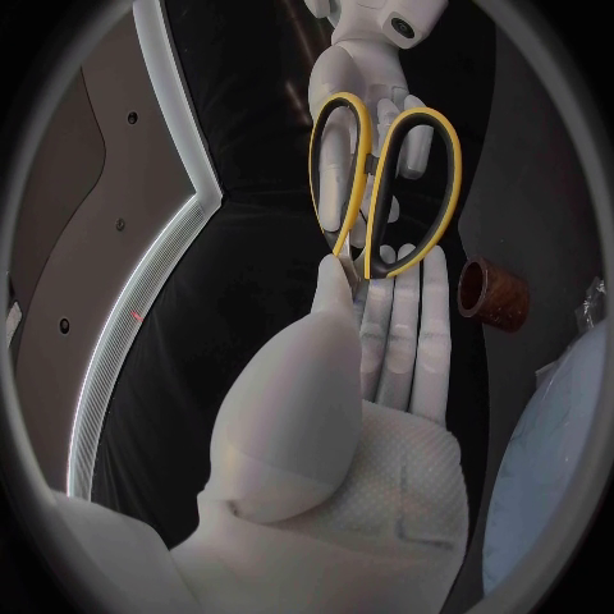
Operator: What's the camera depth reading for the point at [288, 238] (metres)? Roughly is fine.
Robot: About 0.95 meters
Operator: What's the distance to the point at [177, 356] from the camera position (metres)? Roughly is fine.
Robot: About 0.75 meters
Operator: For the point at [193, 220] and the point at [294, 157], which is farther from the camera?
Robot: The point at [193, 220]
Operator: Quick one: the point at [183, 346] or the point at [266, 197], which is farther out from the camera?
Robot: The point at [266, 197]
Operator: At what distance from the camera does the point at [211, 252] appear (metres)? Roughly is fine.
Robot: About 1.07 meters
Operator: need distance the point at [177, 356] to the point at [183, 346]
Answer in metres. Roughly is fine.
Robot: About 0.06 meters
